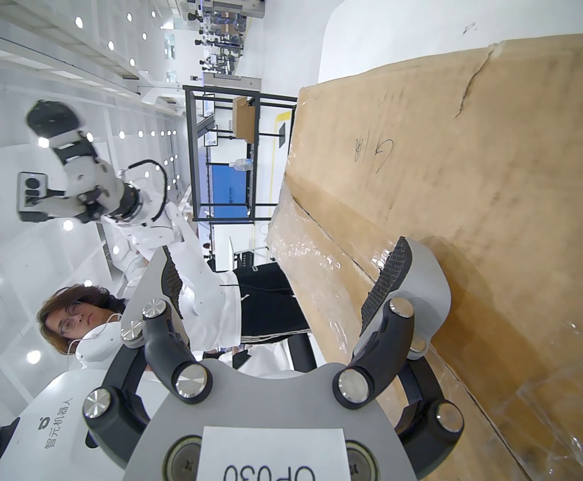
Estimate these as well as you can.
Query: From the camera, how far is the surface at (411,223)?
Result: 10.6 centimeters
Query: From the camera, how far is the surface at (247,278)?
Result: 86.2 centimeters
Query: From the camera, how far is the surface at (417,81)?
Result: 9.4 centimeters
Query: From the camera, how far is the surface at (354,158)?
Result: 14.7 centimeters
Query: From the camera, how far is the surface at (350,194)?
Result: 15.4 centimeters
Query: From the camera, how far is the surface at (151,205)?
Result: 37.4 centimeters
